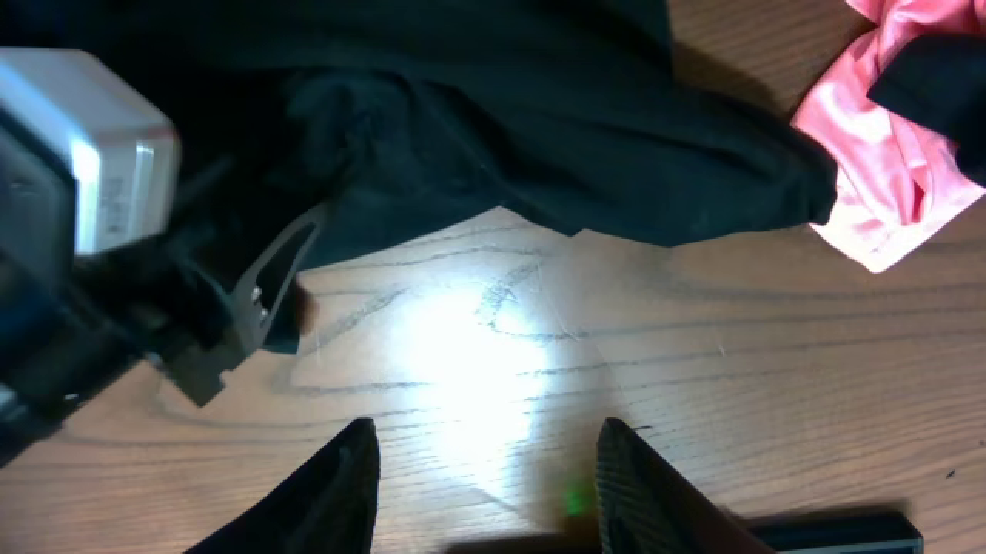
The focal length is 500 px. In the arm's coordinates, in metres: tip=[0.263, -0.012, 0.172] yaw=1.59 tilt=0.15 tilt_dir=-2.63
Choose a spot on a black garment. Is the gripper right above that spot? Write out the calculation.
Black garment: pixel (929, 86)
Spot straight below the gripper: (514, 238)
Offset right in the picture ≈ 0.169 m
Offset up in the picture ≈ 0.076 m
Picture right, in the arm's axes = (cos(yaw), sin(yaw)) = (cos(1.59), sin(1.59)) = (-0.019, 1.000)
Picture up, in the arm's axes = (-sin(yaw), cos(yaw)) = (-1.000, -0.019)
Move = offset right · picture right + offset up · picture up = 0.169 · (-0.019, 1.000) + 0.076 · (-1.000, -0.019) = (-0.079, 0.168) m
New position = tip + move = (0.263, -0.012) + (-0.079, 0.168) = (0.184, 0.156) m
Distance to move = √((-0.079)² + 0.168²) = 0.186 m
Lined up (within 0.02 m)? 0.186 ≥ 0.02, so no
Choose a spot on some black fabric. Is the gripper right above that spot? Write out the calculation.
Black fabric: pixel (450, 108)
Spot straight below the gripper: (514, 238)
Offset right in the picture ≈ -0.030 m
Offset up in the picture ≈ 0.067 m
Picture right, in the arm's axes = (cos(yaw), sin(yaw)) = (cos(1.59), sin(1.59)) = (-0.019, 1.000)
Picture up, in the arm's axes = (-sin(yaw), cos(yaw)) = (-1.000, -0.019)
Move = offset right · picture right + offset up · picture up = -0.030 · (-0.019, 1.000) + 0.067 · (-1.000, -0.019) = (-0.066, -0.031) m
New position = tip + move = (0.263, -0.012) + (-0.066, -0.031) = (0.197, -0.043) m
Distance to move = √((-0.066)² + (-0.031)²) = 0.073 m
Lined up (within 0.02 m)? 0.073 ≥ 0.02, so no
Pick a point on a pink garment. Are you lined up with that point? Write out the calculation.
Pink garment: pixel (902, 185)
Spot straight below the gripper: (514, 238)
Offset right in the picture ≈ 0.176 m
Offset up in the picture ≈ 0.035 m
Picture right, in the arm's axes = (cos(yaw), sin(yaw)) = (cos(1.59), sin(1.59)) = (-0.019, 1.000)
Picture up, in the arm's axes = (-sin(yaw), cos(yaw)) = (-1.000, -0.019)
Move = offset right · picture right + offset up · picture up = 0.176 · (-0.019, 1.000) + 0.035 · (-1.000, -0.019) = (-0.038, 0.175) m
New position = tip + move = (0.263, -0.012) + (-0.038, 0.175) = (0.225, 0.163) m
Distance to move = √((-0.038)² + 0.175²) = 0.179 m
Lined up (within 0.02 m)? 0.179 ≥ 0.02, so no
